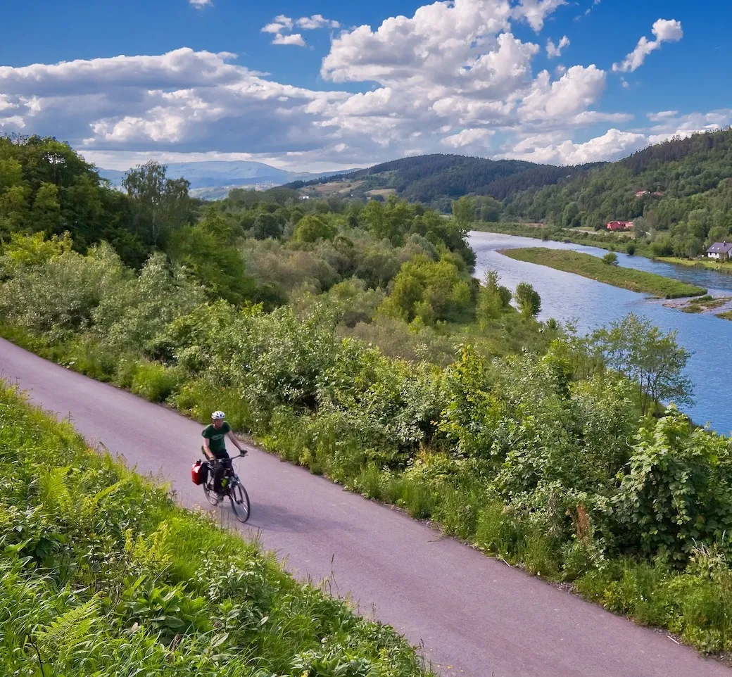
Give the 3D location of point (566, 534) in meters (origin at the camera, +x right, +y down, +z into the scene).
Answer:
(2.61, 2.54, 7.92)

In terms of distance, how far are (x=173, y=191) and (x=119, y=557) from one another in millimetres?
44098

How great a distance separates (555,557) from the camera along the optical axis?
7.75 metres

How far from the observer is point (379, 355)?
13.7 m

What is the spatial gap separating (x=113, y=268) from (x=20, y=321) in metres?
3.79

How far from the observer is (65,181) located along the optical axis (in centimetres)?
3903

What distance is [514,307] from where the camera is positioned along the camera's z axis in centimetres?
7062

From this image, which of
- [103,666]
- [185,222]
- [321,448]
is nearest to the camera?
[103,666]

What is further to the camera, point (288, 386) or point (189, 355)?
point (189, 355)

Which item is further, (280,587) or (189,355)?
(189,355)

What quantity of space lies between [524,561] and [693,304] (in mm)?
77698

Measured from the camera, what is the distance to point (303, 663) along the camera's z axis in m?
4.45

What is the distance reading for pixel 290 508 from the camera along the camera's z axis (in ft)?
30.4

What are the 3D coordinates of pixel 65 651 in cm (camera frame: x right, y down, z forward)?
(-170, 177, 345)

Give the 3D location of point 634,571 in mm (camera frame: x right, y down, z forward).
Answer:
(3126, 2708, 7109)

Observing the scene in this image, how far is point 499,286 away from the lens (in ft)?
254

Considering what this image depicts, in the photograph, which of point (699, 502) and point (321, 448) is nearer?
point (699, 502)

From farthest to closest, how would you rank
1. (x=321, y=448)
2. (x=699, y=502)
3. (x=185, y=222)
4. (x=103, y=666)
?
(x=185, y=222) > (x=321, y=448) > (x=699, y=502) > (x=103, y=666)

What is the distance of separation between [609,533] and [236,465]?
244 inches

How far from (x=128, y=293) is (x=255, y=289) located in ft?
106

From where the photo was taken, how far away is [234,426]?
41.3 feet

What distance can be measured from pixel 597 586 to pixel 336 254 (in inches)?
2413

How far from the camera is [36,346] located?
18.5m
